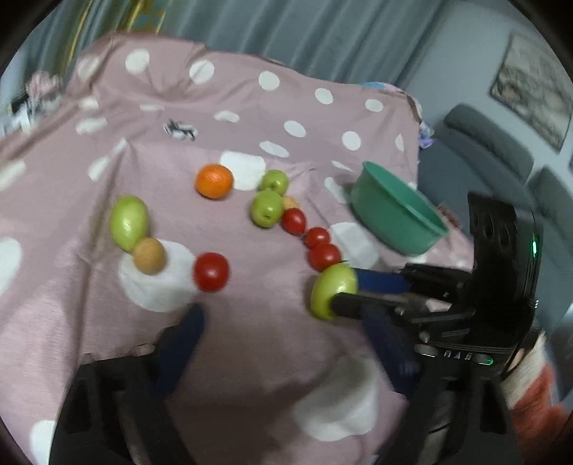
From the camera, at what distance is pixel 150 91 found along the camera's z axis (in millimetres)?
385

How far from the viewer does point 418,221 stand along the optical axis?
278mm

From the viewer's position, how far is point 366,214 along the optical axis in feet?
1.100

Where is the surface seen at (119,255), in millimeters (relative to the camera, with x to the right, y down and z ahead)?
(-126, 9, 134)

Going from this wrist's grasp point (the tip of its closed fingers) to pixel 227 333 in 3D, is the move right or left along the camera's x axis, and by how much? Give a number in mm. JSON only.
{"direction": "left", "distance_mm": 40}

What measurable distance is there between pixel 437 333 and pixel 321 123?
0.672m

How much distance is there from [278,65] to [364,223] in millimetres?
575

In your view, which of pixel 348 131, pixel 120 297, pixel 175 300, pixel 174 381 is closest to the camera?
pixel 174 381

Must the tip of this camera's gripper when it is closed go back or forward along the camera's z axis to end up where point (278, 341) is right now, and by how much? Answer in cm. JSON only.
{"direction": "forward", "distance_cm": 2.2}

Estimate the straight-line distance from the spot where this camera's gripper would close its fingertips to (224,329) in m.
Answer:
0.050

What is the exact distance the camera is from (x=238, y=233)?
0.725ft

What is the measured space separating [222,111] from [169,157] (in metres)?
0.358

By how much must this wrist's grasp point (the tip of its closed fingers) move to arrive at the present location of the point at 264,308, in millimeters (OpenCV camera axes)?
(-15, 17, 39)

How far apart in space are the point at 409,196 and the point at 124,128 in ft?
1.932

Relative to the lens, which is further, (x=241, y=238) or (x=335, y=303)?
(x=241, y=238)

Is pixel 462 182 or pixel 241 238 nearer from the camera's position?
pixel 241 238

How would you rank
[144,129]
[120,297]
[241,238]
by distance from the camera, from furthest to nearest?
[144,129]
[241,238]
[120,297]

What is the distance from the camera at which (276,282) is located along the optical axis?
19.4 cm

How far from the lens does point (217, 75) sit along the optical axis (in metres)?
0.444

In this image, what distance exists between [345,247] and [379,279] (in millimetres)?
76

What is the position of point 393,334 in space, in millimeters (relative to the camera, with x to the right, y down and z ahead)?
(47, 39, 82)

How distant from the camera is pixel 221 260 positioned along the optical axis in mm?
158

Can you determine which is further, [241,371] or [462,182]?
[462,182]

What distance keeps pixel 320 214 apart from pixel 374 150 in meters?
0.522

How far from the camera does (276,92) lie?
1.782 ft

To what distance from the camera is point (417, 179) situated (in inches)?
28.69

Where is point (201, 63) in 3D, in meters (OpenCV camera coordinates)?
(-0.219, -0.474, 0.404)
